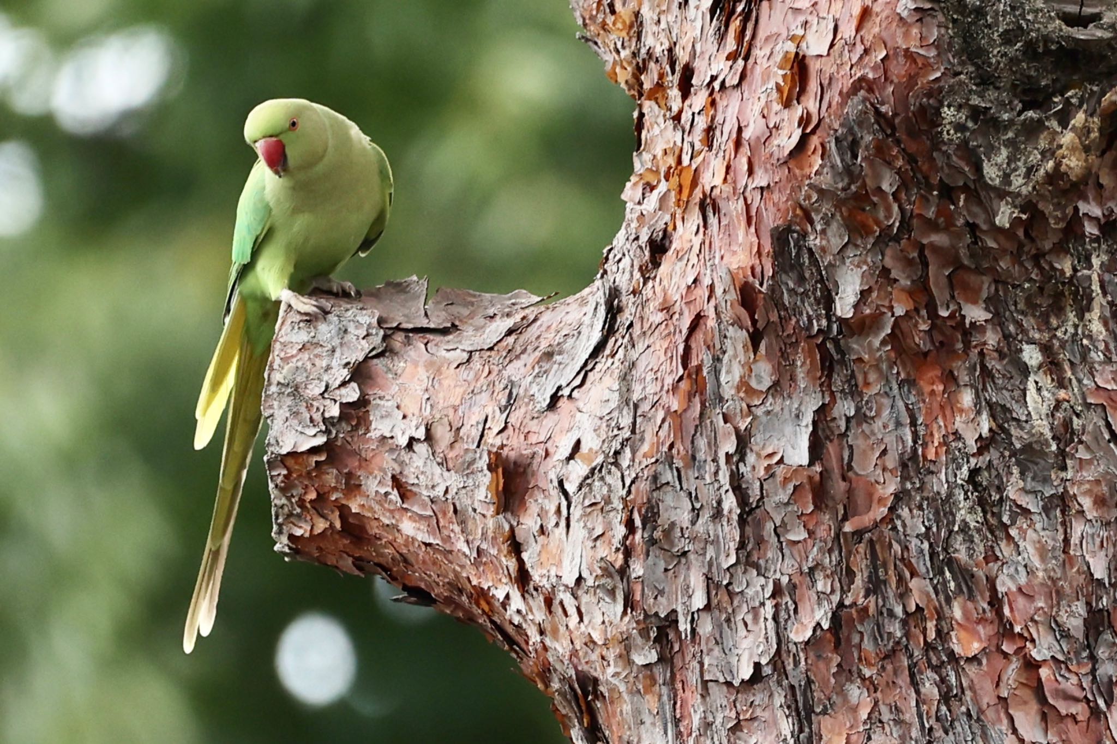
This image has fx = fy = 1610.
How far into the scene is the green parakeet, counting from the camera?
About 103.4 centimeters
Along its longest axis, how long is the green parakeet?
About 36.0 centimeters
